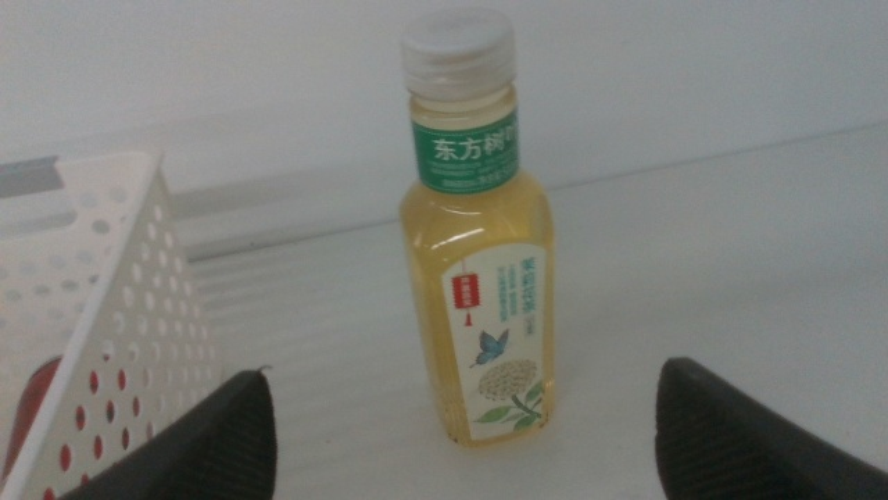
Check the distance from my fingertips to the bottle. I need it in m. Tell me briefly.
Approximately 0.128 m.
